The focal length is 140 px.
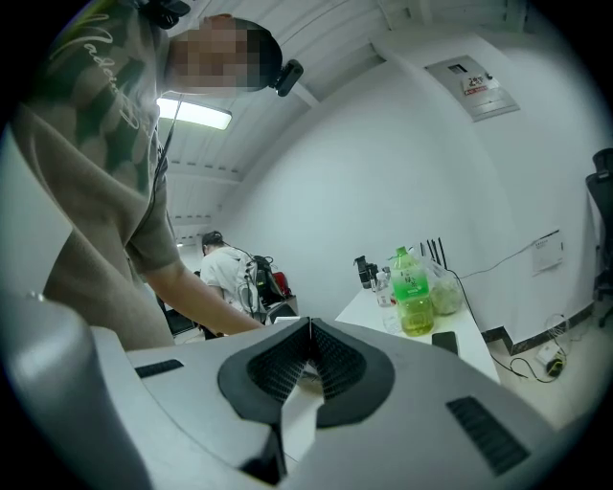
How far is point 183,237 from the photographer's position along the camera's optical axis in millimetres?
3616

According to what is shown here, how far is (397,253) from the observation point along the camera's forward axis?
1.376 ft

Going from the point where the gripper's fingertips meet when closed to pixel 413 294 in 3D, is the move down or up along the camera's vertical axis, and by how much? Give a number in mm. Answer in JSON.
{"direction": "down", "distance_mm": 91}

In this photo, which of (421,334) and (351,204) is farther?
(351,204)

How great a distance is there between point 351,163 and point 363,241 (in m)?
0.698

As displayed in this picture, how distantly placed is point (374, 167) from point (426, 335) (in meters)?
1.170

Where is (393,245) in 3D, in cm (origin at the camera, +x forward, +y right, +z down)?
(103.8, 64.9, -0.7)

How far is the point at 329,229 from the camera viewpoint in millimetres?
1362

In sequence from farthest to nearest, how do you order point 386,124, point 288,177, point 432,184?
point 288,177
point 386,124
point 432,184

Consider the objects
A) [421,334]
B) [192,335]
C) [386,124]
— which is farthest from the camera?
[192,335]

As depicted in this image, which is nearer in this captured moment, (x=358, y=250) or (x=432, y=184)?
(x=432, y=184)

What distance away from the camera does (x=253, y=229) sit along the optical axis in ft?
7.024

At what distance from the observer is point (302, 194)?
151.2cm

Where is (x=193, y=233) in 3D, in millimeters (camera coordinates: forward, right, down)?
(3649, -3458, -398)

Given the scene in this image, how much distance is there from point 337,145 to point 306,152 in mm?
381

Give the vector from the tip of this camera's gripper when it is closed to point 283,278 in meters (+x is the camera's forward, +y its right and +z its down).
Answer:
(1.677, -0.317, 0.359)

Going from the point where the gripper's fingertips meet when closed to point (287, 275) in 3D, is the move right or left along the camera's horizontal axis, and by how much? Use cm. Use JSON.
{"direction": "left", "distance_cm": 26.7}

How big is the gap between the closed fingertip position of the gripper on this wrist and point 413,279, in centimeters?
41.1

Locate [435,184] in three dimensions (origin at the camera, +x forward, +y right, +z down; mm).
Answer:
(786, 887, -440)

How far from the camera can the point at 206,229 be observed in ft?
11.860

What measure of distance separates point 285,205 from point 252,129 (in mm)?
1143

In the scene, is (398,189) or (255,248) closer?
(398,189)

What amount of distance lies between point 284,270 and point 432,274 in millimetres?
1591

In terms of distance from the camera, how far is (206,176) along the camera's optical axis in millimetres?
1820

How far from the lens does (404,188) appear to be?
0.927 m

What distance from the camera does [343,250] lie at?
1.306 m

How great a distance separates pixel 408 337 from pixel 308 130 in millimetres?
1894
